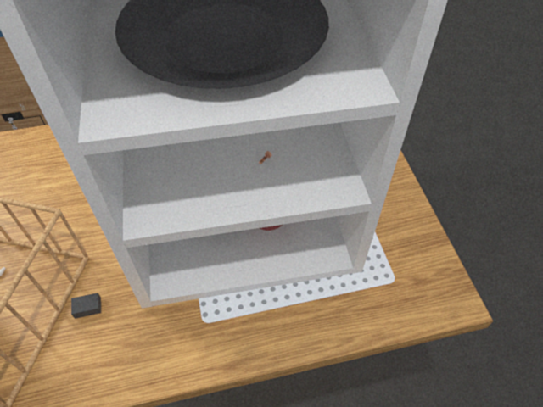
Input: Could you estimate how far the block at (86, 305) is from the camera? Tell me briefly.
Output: 0.710m.
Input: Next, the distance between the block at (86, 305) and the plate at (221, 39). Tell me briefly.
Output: Straight line: 0.438m.
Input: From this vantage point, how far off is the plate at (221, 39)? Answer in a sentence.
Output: I'd say 0.536m.
